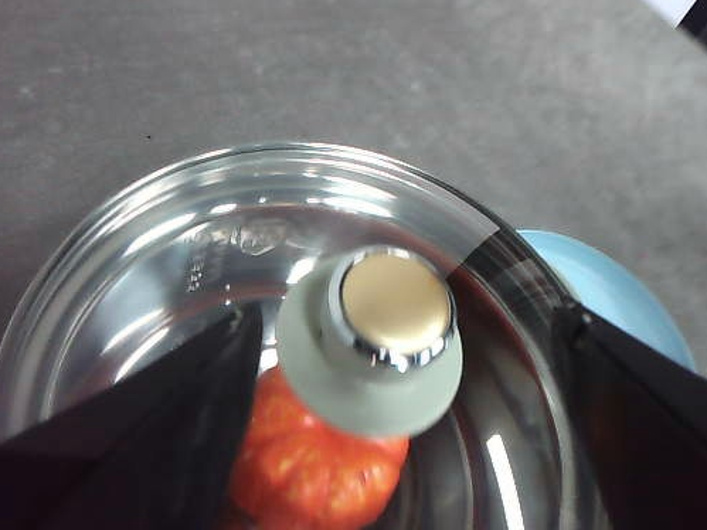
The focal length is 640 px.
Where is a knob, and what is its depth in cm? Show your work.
Position in the image: (379, 337)
Edges: (369, 247), (369, 435)
Apparent span = 435 - 247 = 188 px
True span ≈ 6.3 cm
Depth = focal length × true span / apparent span = 640 × 6.3 / 188 = 21.4 cm
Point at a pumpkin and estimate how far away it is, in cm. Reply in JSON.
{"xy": [318, 464], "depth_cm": 26.3}
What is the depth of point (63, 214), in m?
0.41
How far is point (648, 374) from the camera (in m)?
0.10
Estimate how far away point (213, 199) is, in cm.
29.6
